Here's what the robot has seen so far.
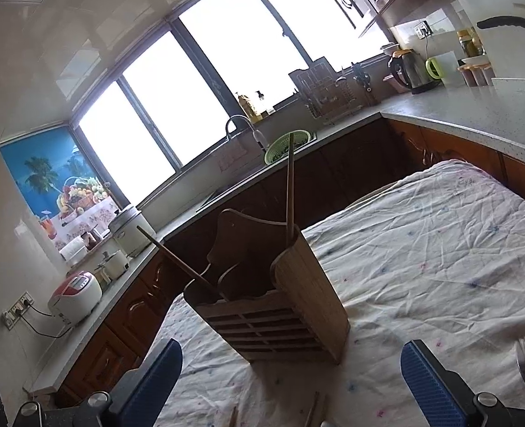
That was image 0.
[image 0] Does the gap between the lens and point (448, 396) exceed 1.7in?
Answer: yes
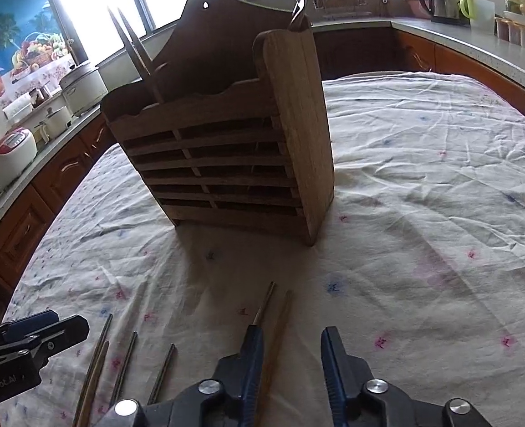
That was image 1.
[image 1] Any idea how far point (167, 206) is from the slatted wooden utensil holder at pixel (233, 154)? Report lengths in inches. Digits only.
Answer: 4.1
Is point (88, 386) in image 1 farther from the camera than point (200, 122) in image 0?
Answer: no
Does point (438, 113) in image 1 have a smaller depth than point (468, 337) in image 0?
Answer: no
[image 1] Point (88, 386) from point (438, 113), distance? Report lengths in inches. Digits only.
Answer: 17.8
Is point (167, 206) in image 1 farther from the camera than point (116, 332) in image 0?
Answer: no
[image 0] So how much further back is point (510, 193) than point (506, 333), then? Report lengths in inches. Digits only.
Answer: 5.5
